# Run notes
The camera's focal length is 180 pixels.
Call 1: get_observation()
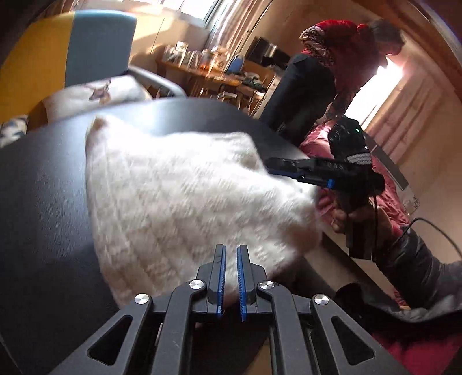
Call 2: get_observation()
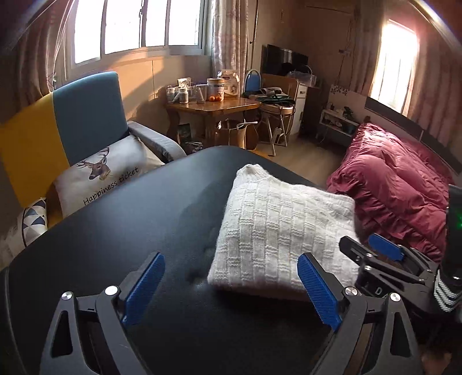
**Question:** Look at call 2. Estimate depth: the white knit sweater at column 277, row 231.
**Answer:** 0.252 meters.

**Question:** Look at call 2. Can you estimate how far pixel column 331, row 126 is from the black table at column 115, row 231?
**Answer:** Estimated: 2.462 meters.

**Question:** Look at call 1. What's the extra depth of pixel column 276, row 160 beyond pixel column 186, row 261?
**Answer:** That's about 0.120 meters.

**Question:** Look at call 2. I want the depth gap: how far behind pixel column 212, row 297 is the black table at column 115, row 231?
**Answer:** 0.074 meters farther.

